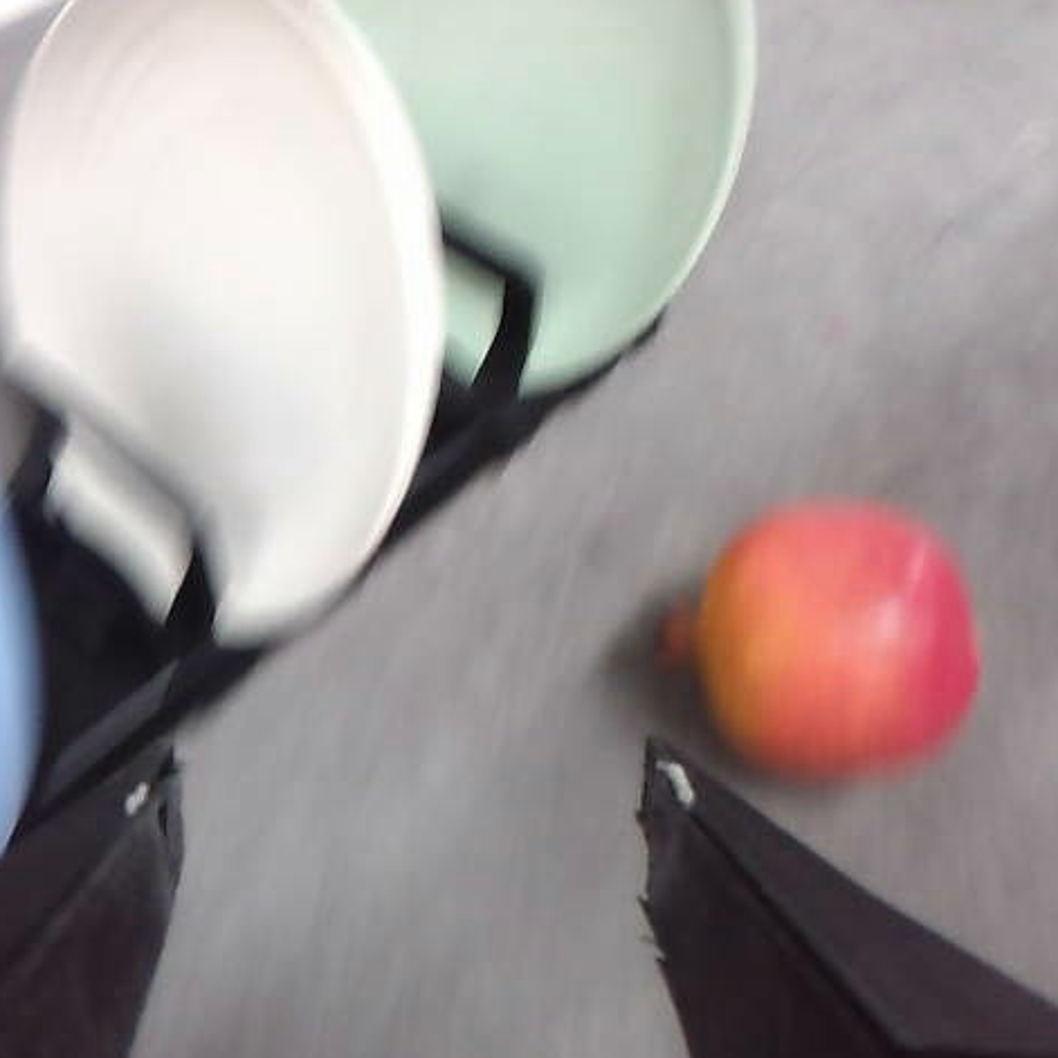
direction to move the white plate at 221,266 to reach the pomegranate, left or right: right
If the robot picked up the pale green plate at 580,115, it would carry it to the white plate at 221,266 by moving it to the left in the frame.
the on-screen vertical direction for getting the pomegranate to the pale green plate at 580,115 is up
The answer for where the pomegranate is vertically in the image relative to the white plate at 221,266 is down.
